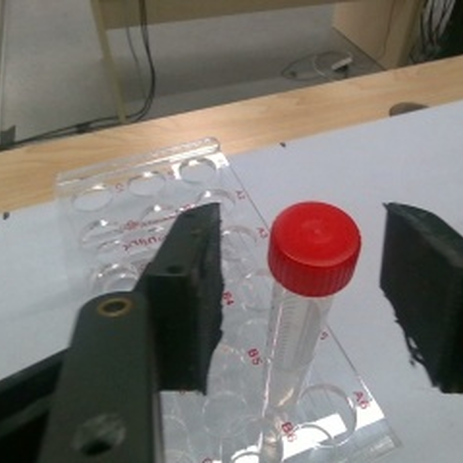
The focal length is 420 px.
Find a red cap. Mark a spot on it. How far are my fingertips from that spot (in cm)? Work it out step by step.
Where the fingertips would meet: pixel (298, 255), depth ≈ 11.2 cm
Red cap: pixel (313, 249), depth ≈ 9.1 cm
Ahead = object depth − fingertip depth = 9.1 − 11.2 = -2.1 cm
Right of the fingertips ≈ 0.1 cm
Down from the fingertips ≈ -0.2 cm
Distance = √(ahead² + right² + down²) = √((-2.1)² + 0.1² + (-0.2)²) = 2.1 cm
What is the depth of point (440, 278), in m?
0.08
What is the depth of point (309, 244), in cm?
9.2
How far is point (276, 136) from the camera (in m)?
0.37
